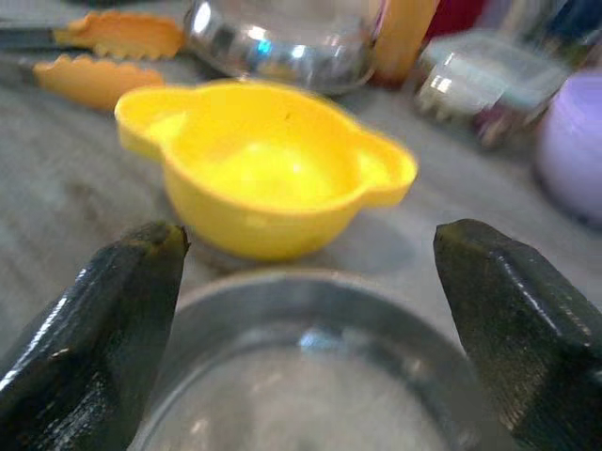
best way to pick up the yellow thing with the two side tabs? grip it by a tab or the rim, gently
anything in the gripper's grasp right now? no, nothing between the fingers
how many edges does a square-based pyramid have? 8
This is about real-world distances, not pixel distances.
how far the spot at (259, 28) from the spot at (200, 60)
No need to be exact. approximately 0.07 m
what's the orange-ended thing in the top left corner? It looks like a pair of tongs with scalloped orange tips.
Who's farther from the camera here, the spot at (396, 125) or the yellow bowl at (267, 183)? the spot at (396, 125)
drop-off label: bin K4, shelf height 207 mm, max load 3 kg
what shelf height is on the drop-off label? 207 mm
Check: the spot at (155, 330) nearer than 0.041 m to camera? no
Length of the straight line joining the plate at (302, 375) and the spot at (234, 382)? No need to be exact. approximately 0.03 m
